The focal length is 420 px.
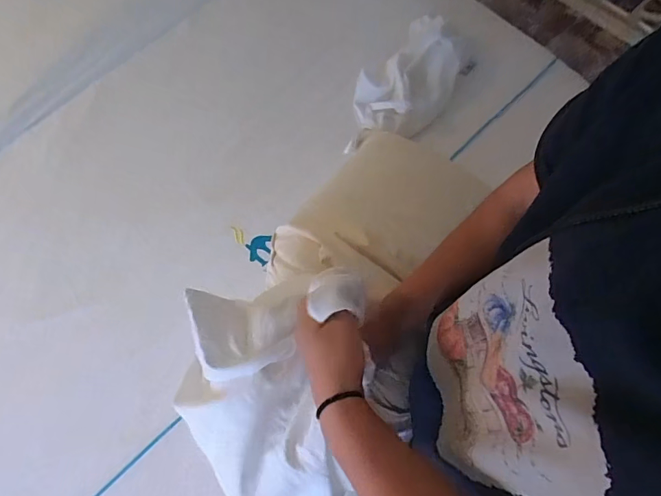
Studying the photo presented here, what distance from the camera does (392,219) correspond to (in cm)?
67.2

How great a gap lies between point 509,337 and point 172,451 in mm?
712

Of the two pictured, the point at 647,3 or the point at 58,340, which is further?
the point at 647,3

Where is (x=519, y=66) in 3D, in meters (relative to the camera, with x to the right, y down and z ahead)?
(0.433, -0.413, 0.962)

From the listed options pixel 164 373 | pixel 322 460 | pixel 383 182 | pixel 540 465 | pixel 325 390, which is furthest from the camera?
pixel 164 373

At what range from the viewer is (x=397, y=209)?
2.290 ft

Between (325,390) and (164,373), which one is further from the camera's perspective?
(164,373)

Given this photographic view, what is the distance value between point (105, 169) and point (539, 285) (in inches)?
34.87

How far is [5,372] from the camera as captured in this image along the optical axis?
2.668 feet

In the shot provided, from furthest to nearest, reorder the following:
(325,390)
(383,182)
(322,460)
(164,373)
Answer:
(164,373)
(383,182)
(322,460)
(325,390)

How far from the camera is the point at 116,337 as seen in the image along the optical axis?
2.752ft

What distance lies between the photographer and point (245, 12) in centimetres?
109.4

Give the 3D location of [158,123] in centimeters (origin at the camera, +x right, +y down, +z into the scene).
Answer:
(-37.8, -27.4, 94.6)

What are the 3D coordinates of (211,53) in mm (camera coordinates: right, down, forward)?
(-304, -495, 1091)

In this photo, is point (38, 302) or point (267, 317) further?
point (38, 302)

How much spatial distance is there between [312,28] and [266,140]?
376 millimetres

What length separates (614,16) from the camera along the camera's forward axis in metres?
1.356

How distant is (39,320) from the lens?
847 mm

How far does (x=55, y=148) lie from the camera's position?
34.64 inches

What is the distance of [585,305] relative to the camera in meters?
0.236

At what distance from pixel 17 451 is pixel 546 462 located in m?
0.880

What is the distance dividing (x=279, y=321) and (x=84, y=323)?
1.855ft

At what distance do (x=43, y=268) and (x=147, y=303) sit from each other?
22.7 cm
